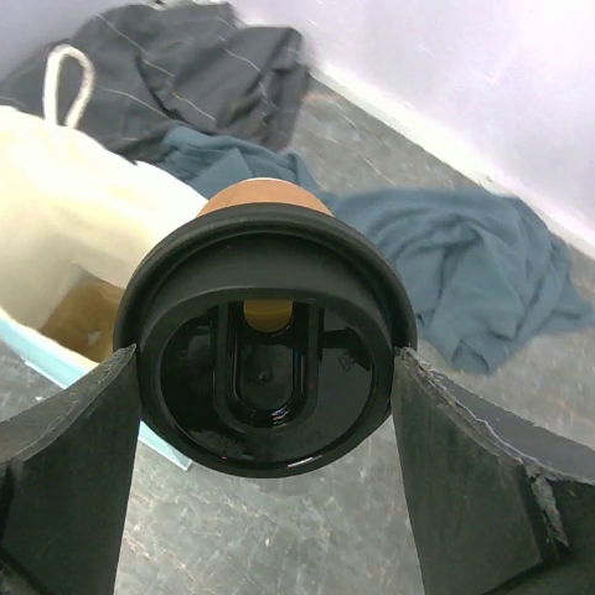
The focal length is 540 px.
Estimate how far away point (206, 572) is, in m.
0.472
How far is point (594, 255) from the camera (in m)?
0.622
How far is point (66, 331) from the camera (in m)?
0.505
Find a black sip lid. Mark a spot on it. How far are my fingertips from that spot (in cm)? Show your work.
Where the fingertips would meet: pixel (268, 359), depth ~ 15.0 cm
Black sip lid: pixel (267, 319), depth ~ 14.6 cm
Forward = object depth - fingertip depth = 14.6 - 15.0 = -0.4 cm
Right of the fingertips ~ 0.0 cm
Down from the fingertips ~ -1.1 cm
Total distance = sqrt(forward**2 + right**2 + down**2) = sqrt((-0.4)**2 + 0.0**2 + (-1.1)**2) = 1.2 cm
